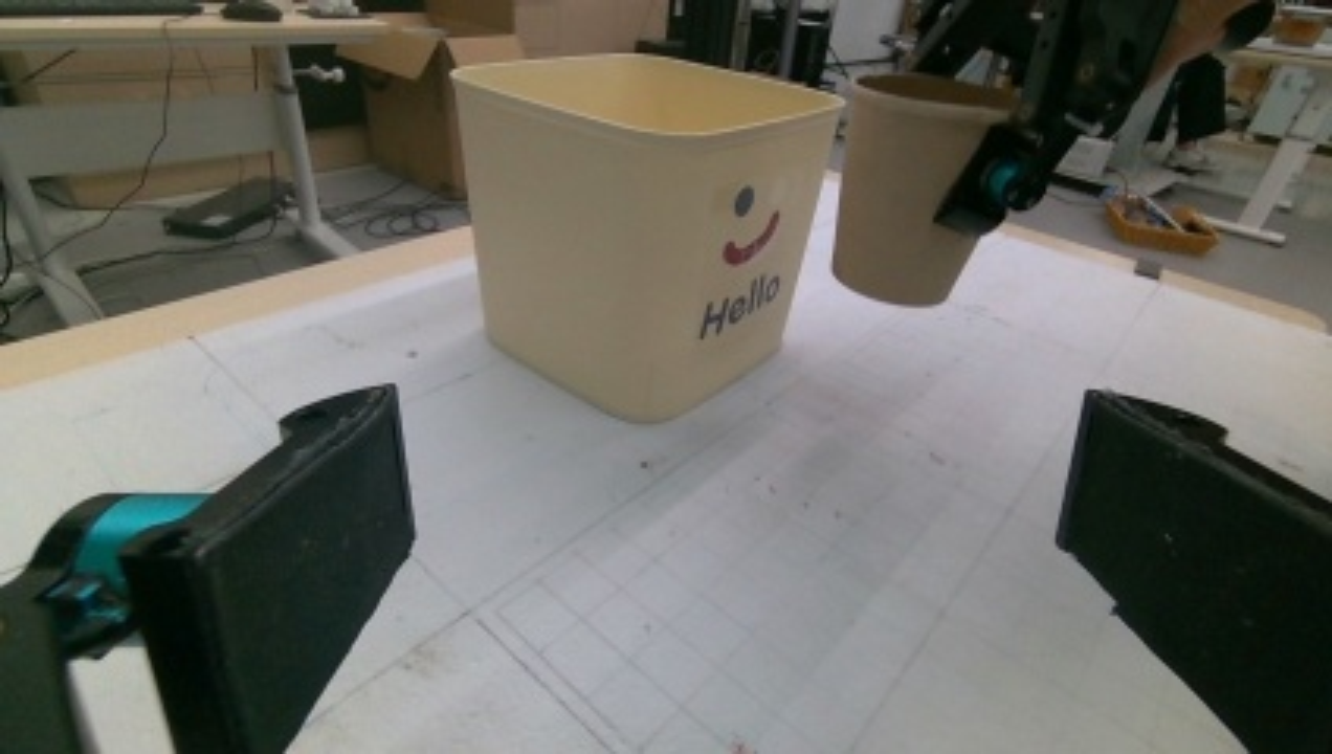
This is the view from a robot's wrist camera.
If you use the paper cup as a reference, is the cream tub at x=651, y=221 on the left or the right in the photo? left
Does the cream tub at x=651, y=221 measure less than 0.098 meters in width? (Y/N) N
